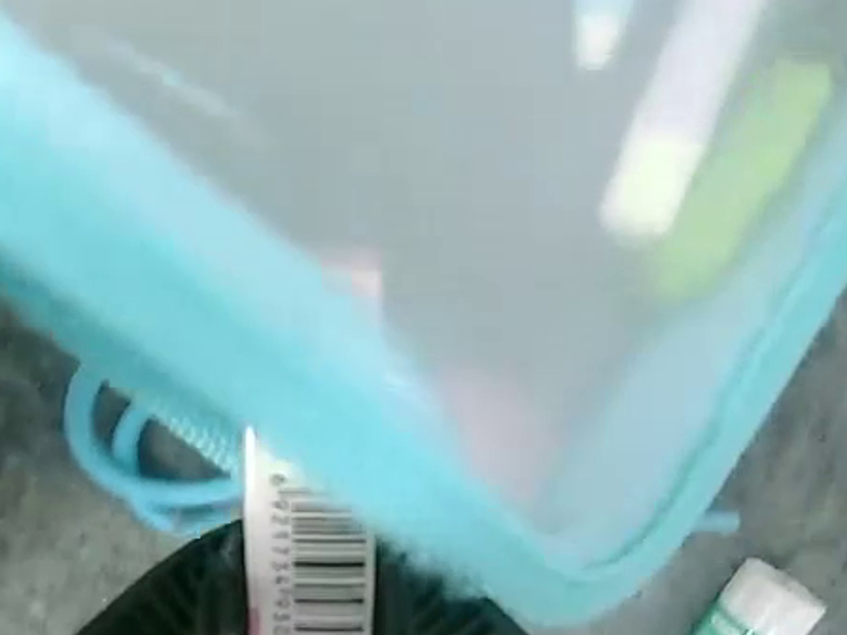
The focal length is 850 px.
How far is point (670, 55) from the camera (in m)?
0.172
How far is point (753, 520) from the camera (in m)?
0.203
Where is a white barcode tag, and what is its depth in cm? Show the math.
Position in the image: (309, 624)
Edges: (246, 575), (375, 575)
Apparent size = 375 - 246 = 129 px
Physical size ≈ 1.8 cm
Depth = focal length * physical size / apparent size = 850 * 1.8 / 129 = 11.9 cm
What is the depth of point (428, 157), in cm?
17.5
